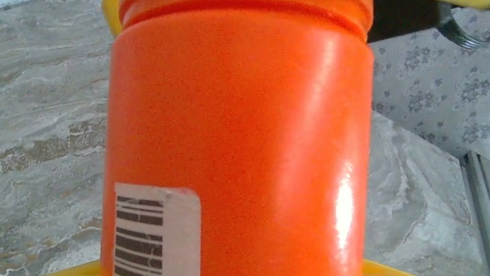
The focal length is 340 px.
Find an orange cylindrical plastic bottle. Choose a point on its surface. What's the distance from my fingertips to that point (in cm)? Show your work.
Where the fingertips would meet: at (223, 274), depth ≈ 9.3 cm
Orange cylindrical plastic bottle: at (240, 105), depth ≈ 5.3 cm
Forward = object depth − fingertip depth = 5.3 − 9.3 = -4.0 cm
Right of the fingertips ≈ 0.2 cm
Down from the fingertips ≈ -4.1 cm
Distance = √(forward² + right² + down²) = √((-4.0)² + 0.2² + (-4.1)²) = 5.7 cm
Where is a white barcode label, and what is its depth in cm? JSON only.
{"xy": [157, 258], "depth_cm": 5.5}
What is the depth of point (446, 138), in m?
0.665
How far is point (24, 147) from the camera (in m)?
0.317
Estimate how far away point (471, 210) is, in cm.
51.4
